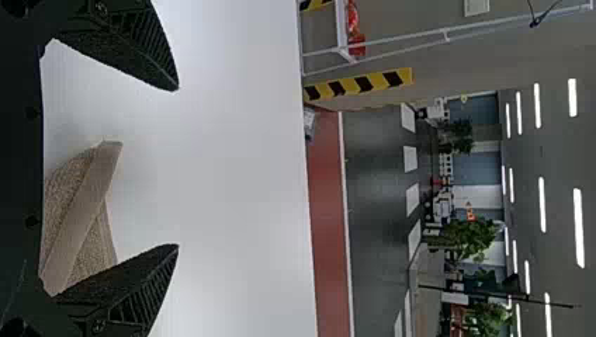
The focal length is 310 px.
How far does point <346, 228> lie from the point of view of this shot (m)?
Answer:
3.10 m
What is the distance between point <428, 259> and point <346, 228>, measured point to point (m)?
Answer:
5.94 m
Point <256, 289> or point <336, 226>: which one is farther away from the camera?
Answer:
point <336, 226>
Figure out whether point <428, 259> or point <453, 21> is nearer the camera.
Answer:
point <453, 21>
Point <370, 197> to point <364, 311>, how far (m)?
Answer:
1.35 m
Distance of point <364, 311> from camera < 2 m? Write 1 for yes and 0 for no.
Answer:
0
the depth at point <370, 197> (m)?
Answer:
3.92 m
